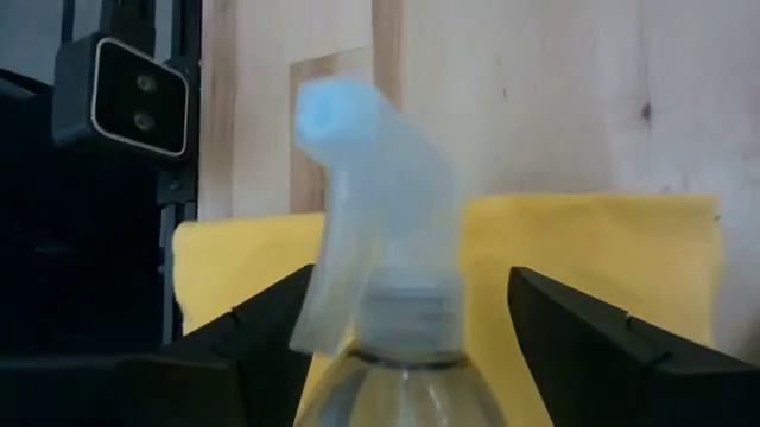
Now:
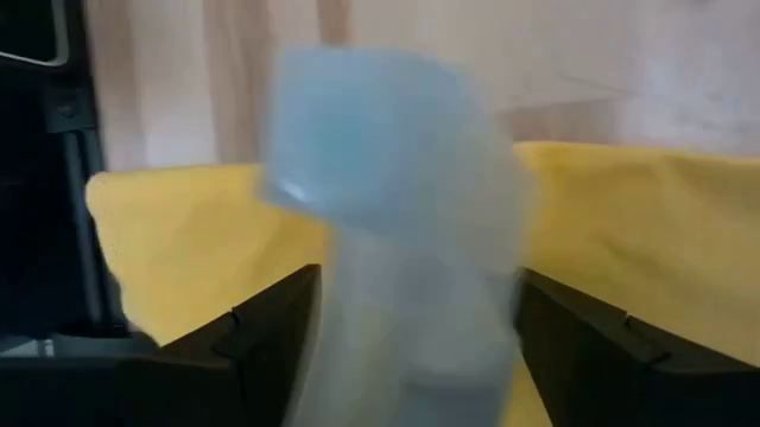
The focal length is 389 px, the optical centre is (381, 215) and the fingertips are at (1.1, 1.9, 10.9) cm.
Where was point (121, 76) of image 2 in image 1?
[220, 160]
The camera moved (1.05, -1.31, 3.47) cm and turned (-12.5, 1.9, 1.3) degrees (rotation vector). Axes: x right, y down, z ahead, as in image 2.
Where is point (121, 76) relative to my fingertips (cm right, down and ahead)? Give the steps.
Same point in image 1: (220, 160)
Lens distortion: small
Without the rotation = (220, 160) rotated by (12.5, -1.9, -1.3) degrees = (193, 72)
Parallax in x = 193 - 121 = 72 px
Pixels from centre = 193 - 381 = -188 px
Depth = (focal length * move right - pixels from centre * move ahead) / parallax = (389 * 1.05 - (-188) * 3.47) / 72 = (408.45 - (-652.36)) / 72 = 1060.81 / 72 = 14.7 cm
Right of the camera = (x - centre x) * depth / focal length = (121 - 381) * 14.7 / 389 = -9.8 cm
Down from the camera = (y - centre y) * depth / focal length = (76 - 215) * 14.7 / 389 = -5.3 cm
Offset = (right, down, depth) - fingertips = (-9.8, -5.3, 14.7) - (1.1, 1.9, 10.9) = (-10.9, -7.2, 3.8) cm
Between the fingers? no
